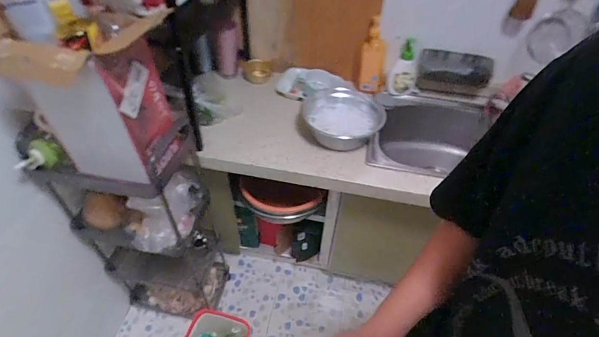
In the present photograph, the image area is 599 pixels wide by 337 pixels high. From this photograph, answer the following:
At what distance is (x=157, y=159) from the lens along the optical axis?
813 mm

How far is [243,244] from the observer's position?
4.985 feet

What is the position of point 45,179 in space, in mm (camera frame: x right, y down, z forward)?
(-662, 30, 875)

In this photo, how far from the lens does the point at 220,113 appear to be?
1106mm

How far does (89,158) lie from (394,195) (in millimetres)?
775

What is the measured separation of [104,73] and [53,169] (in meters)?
0.380

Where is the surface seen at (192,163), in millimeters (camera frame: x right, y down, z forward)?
(-325, -15, 1022)

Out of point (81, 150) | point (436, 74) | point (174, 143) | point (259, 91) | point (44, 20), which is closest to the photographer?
point (44, 20)

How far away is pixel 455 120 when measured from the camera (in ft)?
3.996

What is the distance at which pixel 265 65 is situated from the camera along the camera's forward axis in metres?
1.280

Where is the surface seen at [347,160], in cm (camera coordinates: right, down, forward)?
(14.1, -2.3, 98.5)

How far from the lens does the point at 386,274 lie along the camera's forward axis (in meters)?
1.517

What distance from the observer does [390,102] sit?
1217 mm

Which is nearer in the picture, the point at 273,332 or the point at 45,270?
the point at 45,270

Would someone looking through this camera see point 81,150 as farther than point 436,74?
No

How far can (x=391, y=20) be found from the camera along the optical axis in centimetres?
106.5

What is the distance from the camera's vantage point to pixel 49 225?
1.145 meters

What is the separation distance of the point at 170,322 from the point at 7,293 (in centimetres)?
58.0

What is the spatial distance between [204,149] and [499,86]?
1.000m

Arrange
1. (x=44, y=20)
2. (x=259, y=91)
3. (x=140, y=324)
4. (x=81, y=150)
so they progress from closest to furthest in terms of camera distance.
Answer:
(x=44, y=20), (x=81, y=150), (x=259, y=91), (x=140, y=324)

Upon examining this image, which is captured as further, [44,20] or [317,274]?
[317,274]

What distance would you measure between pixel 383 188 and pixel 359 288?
0.764 metres

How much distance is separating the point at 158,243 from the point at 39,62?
1.779ft
